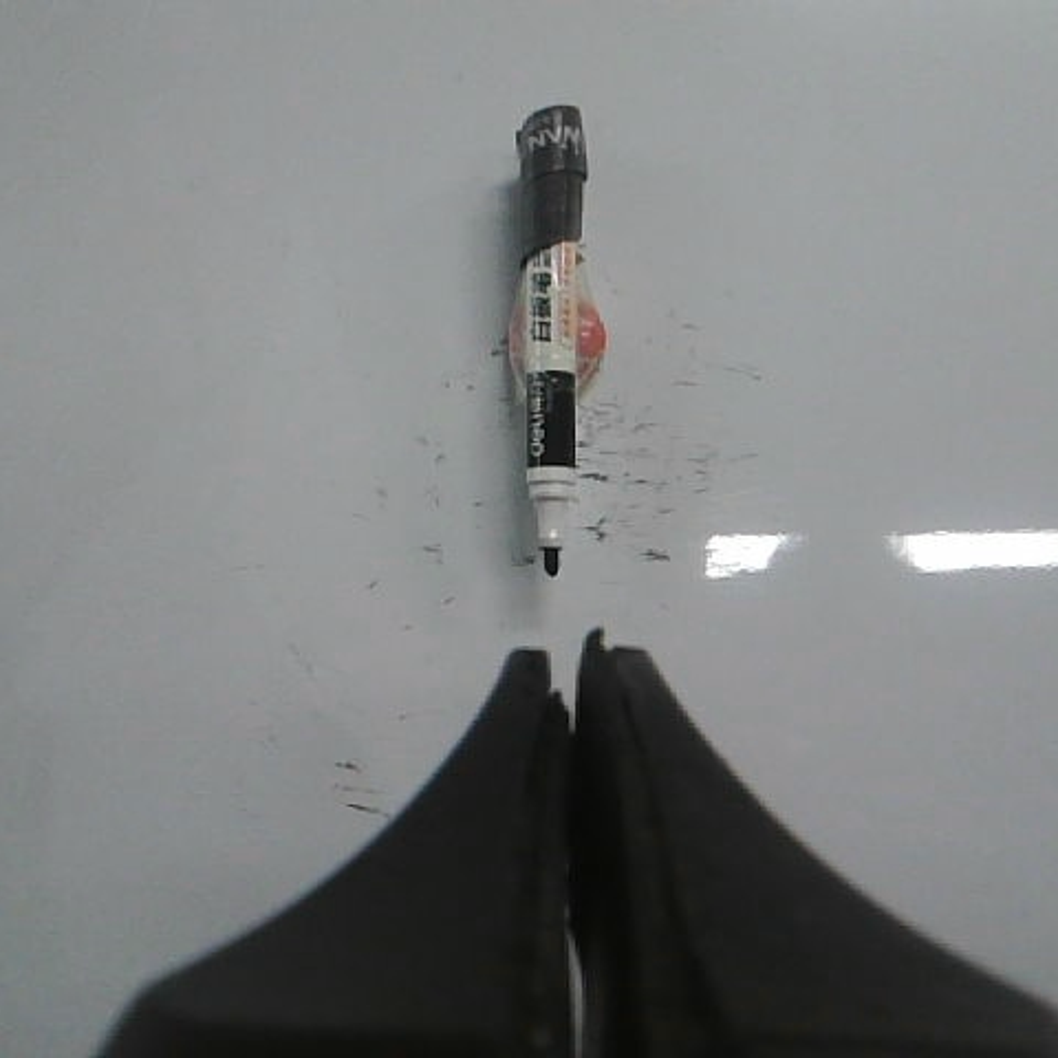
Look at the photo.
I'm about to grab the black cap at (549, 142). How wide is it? About 0.7 in across.
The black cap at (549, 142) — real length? I'd put the black cap at (549, 142) at 1.5 in.
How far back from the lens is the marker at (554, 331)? About 12.3 in from the camera.
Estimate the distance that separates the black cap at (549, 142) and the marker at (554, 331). It comes to 2.2 in.
